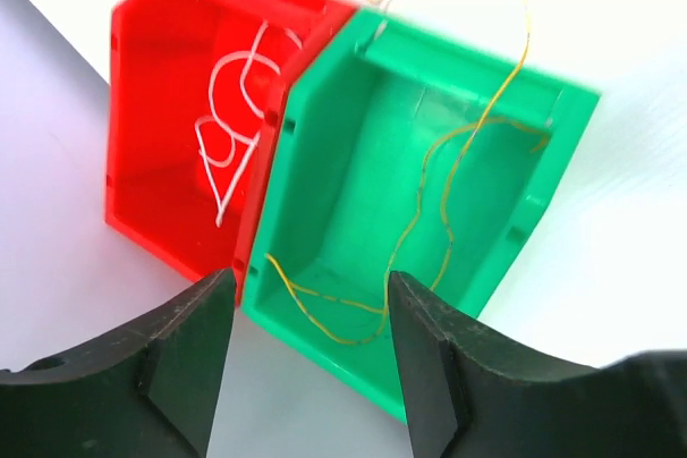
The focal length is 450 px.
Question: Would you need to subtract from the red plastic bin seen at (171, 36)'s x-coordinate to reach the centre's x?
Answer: No

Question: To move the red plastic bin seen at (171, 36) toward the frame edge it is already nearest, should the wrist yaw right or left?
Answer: Right

